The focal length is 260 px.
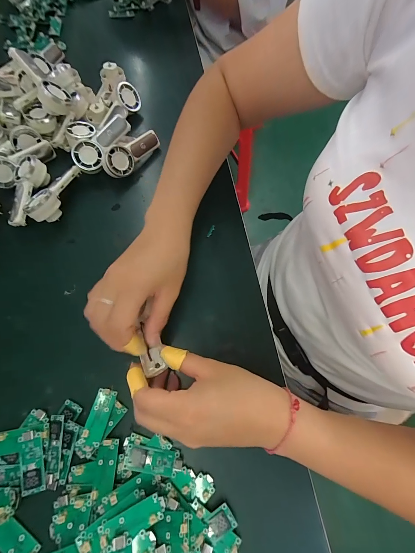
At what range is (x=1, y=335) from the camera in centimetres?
28.5

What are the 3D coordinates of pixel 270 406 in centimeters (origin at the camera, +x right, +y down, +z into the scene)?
(4.9, 10.0, 19.9)

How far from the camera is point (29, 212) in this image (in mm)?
299

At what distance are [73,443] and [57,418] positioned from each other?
0.089 feet

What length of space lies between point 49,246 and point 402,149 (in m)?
0.359

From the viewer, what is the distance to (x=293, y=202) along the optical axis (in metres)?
1.263

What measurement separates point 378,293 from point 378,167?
8.4 centimetres

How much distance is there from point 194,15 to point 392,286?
0.767m

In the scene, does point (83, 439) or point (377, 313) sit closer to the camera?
point (377, 313)

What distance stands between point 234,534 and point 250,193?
3.801ft

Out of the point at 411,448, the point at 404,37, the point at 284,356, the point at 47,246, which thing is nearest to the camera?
the point at 404,37

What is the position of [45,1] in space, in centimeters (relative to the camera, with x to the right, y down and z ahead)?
(-32.0, -54.3, 49.9)

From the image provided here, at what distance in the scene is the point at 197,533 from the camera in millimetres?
210

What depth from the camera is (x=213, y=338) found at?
0.918ft

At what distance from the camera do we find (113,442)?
23.1 cm

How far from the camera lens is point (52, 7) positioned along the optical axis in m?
0.505

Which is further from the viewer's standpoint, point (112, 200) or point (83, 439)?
point (112, 200)

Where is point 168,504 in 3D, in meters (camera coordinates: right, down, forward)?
(-0.033, 0.189, 0.213)

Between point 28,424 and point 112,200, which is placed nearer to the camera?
point 28,424

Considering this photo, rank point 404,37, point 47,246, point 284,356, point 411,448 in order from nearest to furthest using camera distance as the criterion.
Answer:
1. point 404,37
2. point 411,448
3. point 47,246
4. point 284,356

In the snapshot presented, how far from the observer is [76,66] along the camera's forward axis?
0.549m

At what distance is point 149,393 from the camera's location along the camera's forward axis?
19.7 centimetres

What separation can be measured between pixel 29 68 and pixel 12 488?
1.538 feet
